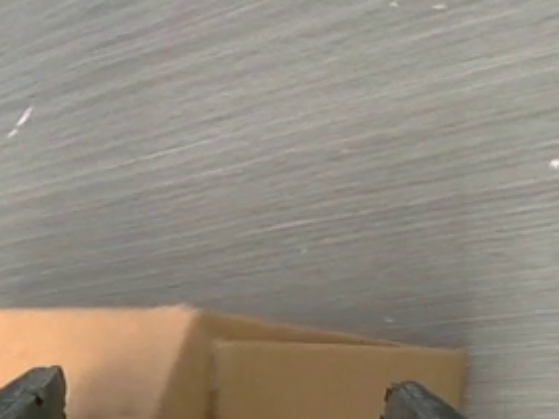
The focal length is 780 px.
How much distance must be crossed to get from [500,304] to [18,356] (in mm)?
206

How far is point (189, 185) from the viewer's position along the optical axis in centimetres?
40.1

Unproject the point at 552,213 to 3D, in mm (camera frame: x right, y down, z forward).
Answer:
(107, 2, 314)

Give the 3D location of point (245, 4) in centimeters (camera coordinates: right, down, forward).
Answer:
(-1.8, -10.4, 41.1)

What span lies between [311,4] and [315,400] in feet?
0.815

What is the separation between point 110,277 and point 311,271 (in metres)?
0.118

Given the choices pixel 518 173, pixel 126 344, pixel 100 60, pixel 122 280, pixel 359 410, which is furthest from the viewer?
pixel 100 60

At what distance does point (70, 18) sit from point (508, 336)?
31.5 centimetres

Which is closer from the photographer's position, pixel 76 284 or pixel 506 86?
pixel 506 86

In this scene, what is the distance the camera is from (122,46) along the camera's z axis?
44.6 cm

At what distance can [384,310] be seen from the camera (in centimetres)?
33.6

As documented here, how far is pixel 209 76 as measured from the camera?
0.411 metres

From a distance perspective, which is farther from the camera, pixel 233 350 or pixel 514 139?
pixel 514 139

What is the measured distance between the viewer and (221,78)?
40.8cm

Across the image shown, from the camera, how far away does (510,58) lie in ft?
1.110

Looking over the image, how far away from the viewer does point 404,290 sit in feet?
1.095

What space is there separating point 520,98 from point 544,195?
0.043m

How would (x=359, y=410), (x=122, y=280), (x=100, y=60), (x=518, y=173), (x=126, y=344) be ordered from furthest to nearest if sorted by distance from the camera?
(x=100, y=60), (x=122, y=280), (x=518, y=173), (x=359, y=410), (x=126, y=344)

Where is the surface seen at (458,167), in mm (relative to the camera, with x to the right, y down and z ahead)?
(75, -17, 337)

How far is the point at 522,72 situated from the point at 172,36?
0.188m

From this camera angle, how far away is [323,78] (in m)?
0.379

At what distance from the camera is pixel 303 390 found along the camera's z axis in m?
0.186

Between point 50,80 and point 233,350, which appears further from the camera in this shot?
point 50,80
